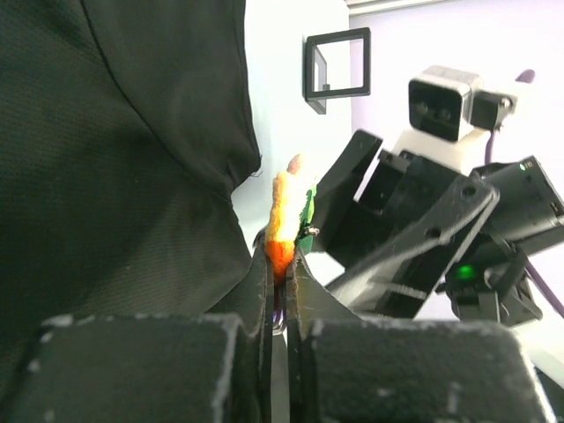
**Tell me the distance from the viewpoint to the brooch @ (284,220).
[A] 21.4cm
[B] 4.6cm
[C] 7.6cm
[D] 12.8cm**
[D]

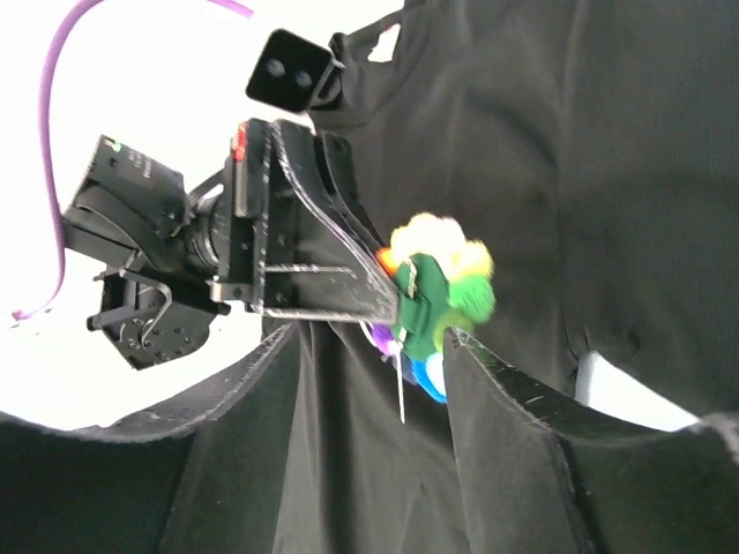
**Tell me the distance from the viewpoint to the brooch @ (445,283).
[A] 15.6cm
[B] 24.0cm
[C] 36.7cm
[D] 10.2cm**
[A]

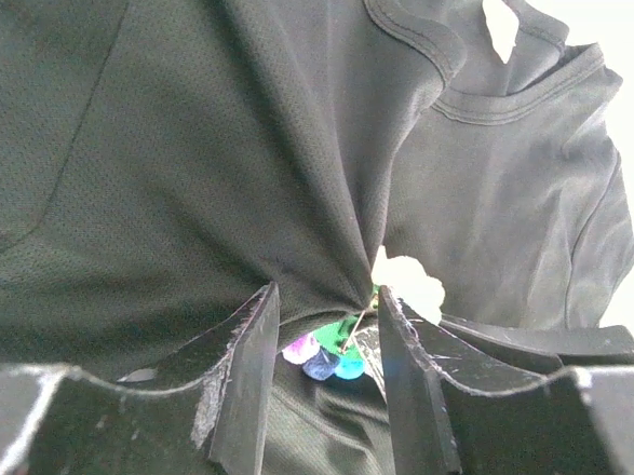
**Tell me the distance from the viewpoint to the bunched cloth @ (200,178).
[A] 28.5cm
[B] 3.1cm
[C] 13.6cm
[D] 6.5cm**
[C]

